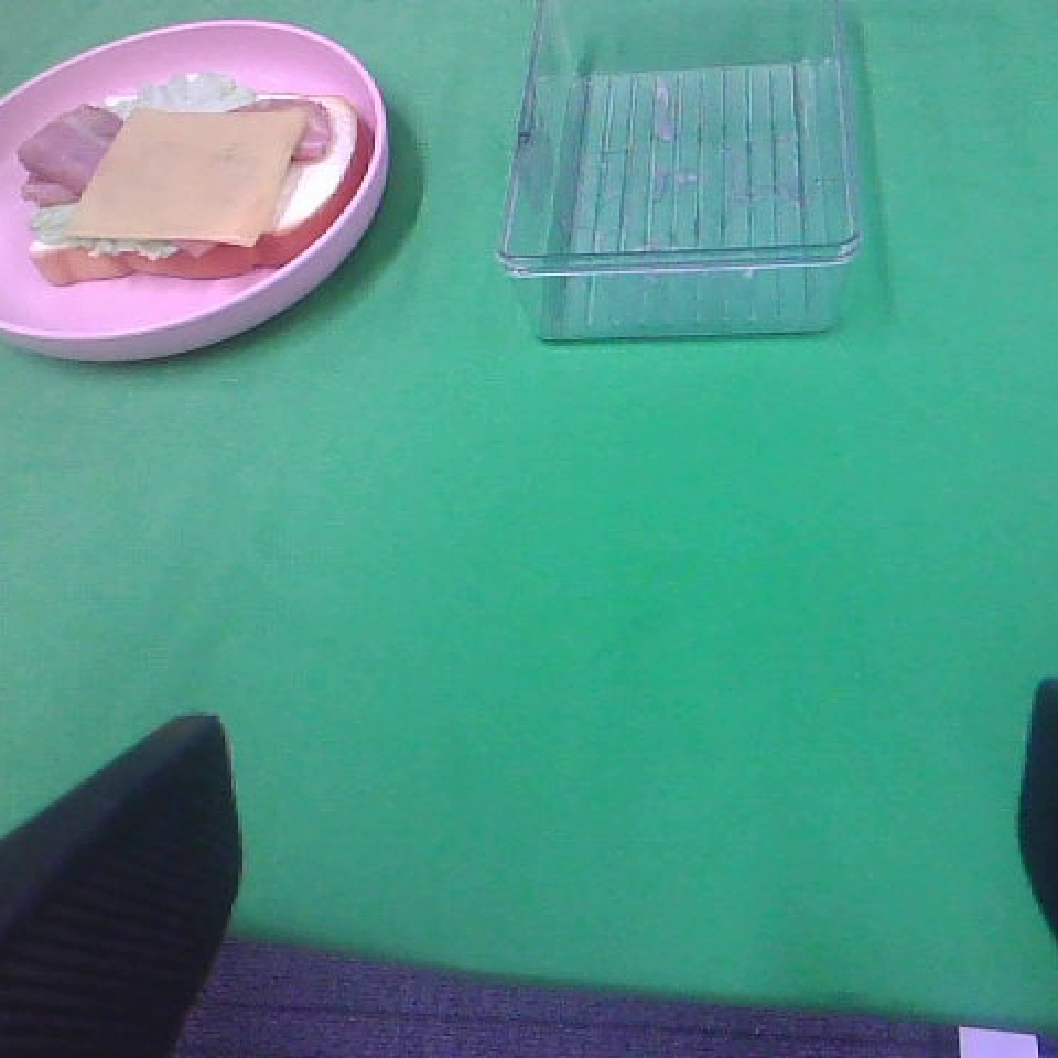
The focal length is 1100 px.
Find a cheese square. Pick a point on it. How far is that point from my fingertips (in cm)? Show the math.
Where the fingertips would meet: pixel (610, 776), depth: about 12.0 cm
Cheese square: pixel (179, 175), depth: about 47.8 cm
Forward = object depth - fingertip depth = 47.8 - 12.0 = 35.8 cm
Right of the fingertips: about -18.5 cm
Down from the fingertips: about -16.7 cm
Distance = sqrt(forward^2 + right^2 + down^2) = sqrt(35.8^2 + (-18.5)^2 + (-16.7)^2) = 43.6 cm
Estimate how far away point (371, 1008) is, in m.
0.310
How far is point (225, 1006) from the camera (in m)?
0.314
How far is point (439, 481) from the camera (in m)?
0.409
